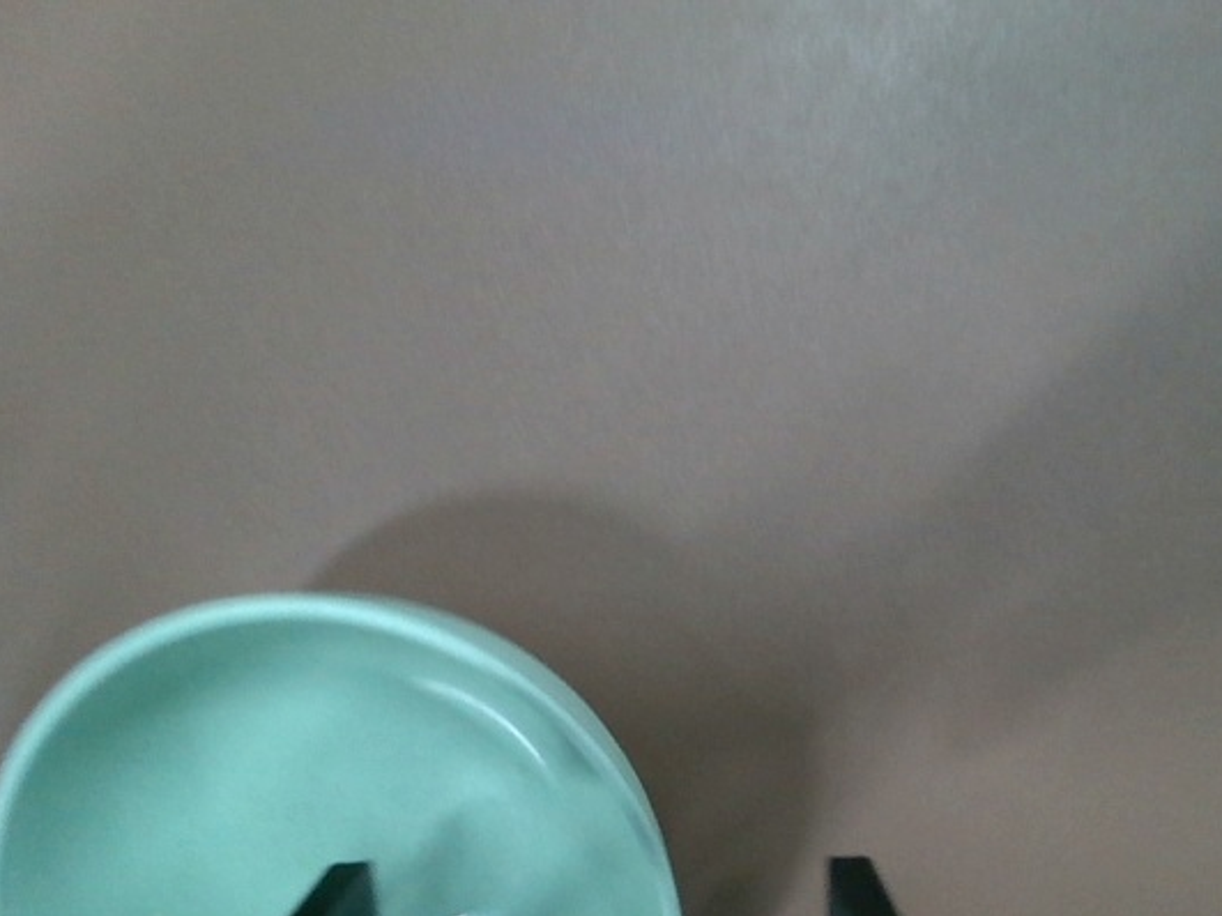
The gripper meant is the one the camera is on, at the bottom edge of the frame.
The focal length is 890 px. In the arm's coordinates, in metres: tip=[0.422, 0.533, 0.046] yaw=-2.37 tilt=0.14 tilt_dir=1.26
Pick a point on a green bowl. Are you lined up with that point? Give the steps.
Green bowl: at (222, 806)
Where the gripper would land: (619, 834)
Error right in the image ≈ -0.084 m
Error up in the image ≈ 0.005 m
Image right, in the arm's axes = (cos(yaw), sin(yaw)) = (cos(-2.37), sin(-2.37)) = (-0.717, -0.697)
Image up, in the arm's axes = (-sin(yaw), cos(yaw)) = (0.697, -0.717)
Move = error right × image right + error up × image up = -0.084 × (-0.717, -0.697) + 0.005 × (0.697, -0.717) = (0.064, 0.055) m
New position = tip + move = (0.422, 0.533) + (0.064, 0.055) = (0.486, 0.588) m
Length of the move = √(0.064² + 0.055²) = 0.084 m
Lined up (within 0.02 m)? 0.084 ≥ 0.02, so no
